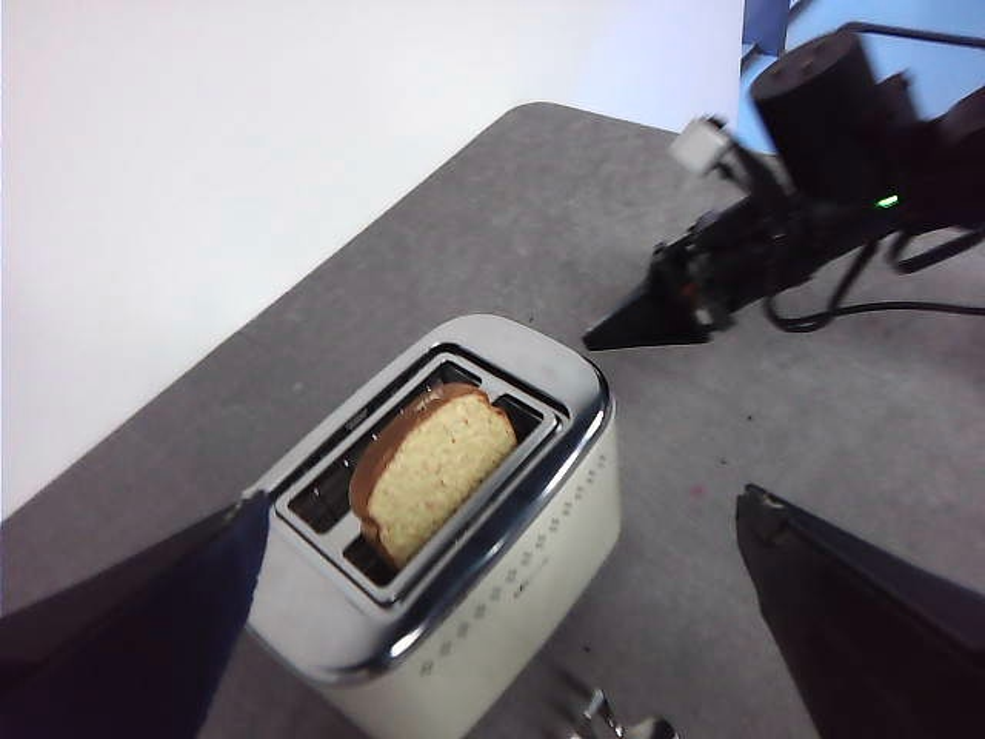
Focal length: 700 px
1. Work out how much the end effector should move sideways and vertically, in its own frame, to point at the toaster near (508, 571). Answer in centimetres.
0.3 right; 17.5 down
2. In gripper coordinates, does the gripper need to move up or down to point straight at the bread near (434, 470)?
down
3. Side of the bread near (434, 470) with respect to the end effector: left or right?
left
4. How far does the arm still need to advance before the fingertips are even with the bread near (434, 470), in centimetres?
23.6
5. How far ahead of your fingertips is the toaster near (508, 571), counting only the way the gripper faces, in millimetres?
218
